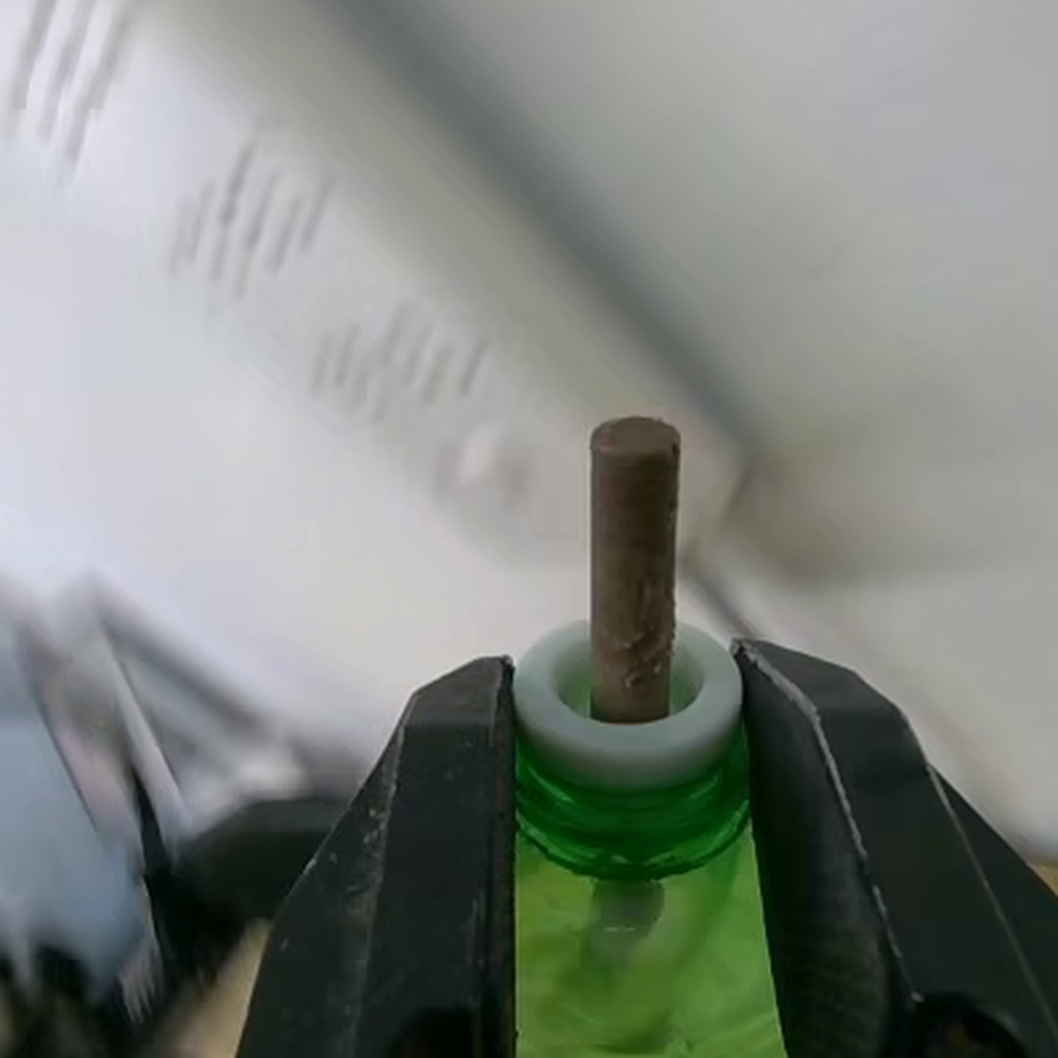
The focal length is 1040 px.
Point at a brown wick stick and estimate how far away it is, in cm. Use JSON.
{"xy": [634, 450], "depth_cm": 8.0}
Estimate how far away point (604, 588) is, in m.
0.087
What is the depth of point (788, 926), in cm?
7.9
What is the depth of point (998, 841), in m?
0.069
